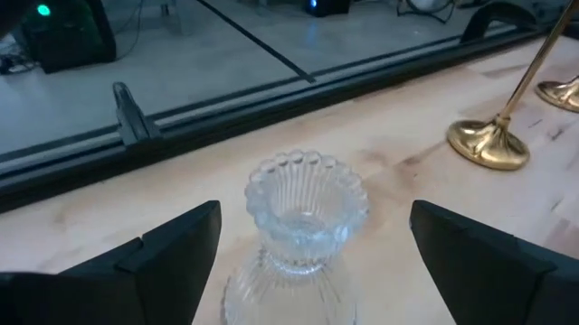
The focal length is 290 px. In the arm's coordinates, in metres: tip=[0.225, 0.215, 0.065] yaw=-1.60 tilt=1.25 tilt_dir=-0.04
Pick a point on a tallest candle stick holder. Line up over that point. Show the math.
Tallest candle stick holder: pixel (481, 140)
Going straight down, the gripper lands at: (303, 311)
Gap right in the picture ≈ 0.172 m
Gap up in the picture ≈ 0.156 m
Picture right, in the arm's axes = (cos(yaw), sin(yaw)) = (cos(-1.60), sin(-1.60)) = (-0.029, -1.000)
Picture up, in the arm's axes = (-sin(yaw), cos(yaw)) = (1.000, -0.029)
Move = gap right × picture right + gap up × picture up = 0.172 × (-0.029, -1.000) + 0.156 × (1.000, -0.029) = (0.151, -0.177) m
New position = tip + move = (0.225, 0.215) + (0.151, -0.177) = (0.376, 0.038) m
Distance to move = √(0.151² + (-0.177)²) = 0.233 m
Lined up before the move (within 0.02 m)? 0.233 ≥ 0.02, so no
